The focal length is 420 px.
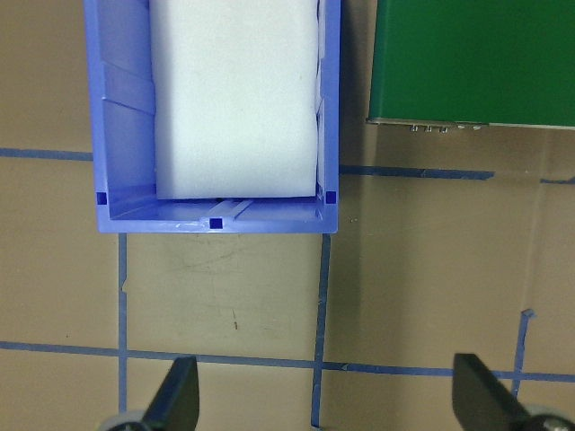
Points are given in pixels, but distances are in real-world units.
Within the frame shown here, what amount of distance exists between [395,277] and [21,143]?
469mm

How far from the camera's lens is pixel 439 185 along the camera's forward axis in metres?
0.473

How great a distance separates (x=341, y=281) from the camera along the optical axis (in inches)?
19.53

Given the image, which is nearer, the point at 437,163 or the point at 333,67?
the point at 333,67

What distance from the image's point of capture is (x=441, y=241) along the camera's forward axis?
0.483 m

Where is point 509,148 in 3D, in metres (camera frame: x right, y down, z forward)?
(0.244, -0.075, 0.463)

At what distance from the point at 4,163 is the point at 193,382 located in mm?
485

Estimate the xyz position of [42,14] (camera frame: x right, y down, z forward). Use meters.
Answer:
(-0.278, -0.226, 0.463)

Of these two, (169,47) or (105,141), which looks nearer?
(105,141)

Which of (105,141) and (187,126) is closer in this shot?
(105,141)

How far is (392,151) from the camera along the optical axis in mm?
469

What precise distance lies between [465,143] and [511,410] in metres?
0.405

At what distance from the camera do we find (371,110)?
0.407 meters

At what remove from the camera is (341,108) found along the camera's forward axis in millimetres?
464

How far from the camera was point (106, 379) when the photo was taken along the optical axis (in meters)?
0.531

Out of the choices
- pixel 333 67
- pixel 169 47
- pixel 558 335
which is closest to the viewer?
pixel 333 67

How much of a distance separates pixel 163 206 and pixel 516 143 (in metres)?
0.394

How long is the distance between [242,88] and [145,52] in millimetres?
102

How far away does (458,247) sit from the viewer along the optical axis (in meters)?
0.484

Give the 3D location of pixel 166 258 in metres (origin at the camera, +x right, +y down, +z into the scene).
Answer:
(-0.150, 0.051, 0.502)

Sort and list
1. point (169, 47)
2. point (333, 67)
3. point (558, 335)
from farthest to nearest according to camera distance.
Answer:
point (558, 335), point (169, 47), point (333, 67)

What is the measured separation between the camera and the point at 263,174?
0.447 meters

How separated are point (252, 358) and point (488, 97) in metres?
0.394
